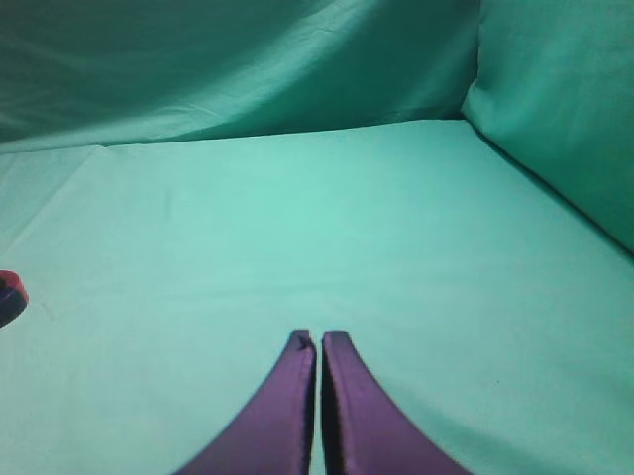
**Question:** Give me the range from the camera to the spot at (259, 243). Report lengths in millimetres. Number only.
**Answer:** 460

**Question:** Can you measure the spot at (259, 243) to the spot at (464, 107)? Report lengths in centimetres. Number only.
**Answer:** 39.6

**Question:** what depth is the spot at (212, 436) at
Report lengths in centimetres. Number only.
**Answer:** 28.7

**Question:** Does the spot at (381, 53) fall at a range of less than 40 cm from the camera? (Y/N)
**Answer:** N

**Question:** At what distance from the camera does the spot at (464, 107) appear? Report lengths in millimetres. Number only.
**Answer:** 693

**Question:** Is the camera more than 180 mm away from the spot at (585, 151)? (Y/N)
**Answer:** Y

